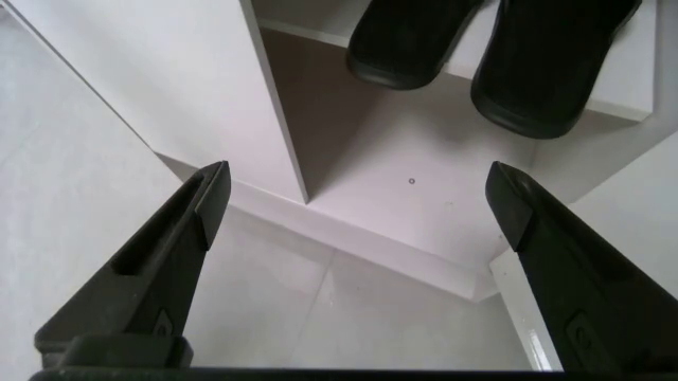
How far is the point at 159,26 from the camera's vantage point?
0.872 feet

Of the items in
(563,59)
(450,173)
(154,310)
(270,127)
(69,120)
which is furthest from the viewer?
(69,120)

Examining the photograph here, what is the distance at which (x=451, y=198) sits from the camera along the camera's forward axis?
0.45m

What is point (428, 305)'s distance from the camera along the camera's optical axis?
1.821 feet

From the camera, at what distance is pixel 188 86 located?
1.075 feet

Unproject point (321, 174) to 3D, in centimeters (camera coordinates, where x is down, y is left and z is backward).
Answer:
(-2.3, 2.3, -48.8)

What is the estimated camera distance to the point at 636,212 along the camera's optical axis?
0.20m

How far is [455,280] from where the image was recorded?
21.58 inches

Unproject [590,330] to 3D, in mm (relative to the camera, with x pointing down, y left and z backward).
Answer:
(32, -58, -78)

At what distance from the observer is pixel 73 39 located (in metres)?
0.34

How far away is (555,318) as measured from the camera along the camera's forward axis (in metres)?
0.09

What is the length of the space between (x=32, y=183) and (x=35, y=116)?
0.596 ft

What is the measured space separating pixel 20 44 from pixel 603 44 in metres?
1.22

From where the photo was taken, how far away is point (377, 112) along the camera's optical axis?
0.52 metres

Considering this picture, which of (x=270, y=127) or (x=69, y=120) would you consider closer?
(x=270, y=127)

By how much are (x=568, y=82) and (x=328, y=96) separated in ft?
1.19

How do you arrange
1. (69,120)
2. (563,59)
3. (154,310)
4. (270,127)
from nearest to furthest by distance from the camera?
(154,310)
(563,59)
(270,127)
(69,120)

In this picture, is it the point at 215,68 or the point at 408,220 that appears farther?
the point at 408,220

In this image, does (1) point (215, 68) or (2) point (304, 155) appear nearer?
(1) point (215, 68)

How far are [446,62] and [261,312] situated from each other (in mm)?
475

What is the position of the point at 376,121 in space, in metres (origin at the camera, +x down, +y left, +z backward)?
(-0.103, -0.058, -0.515)

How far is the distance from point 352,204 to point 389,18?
0.810 feet

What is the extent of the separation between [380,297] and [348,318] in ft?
0.20
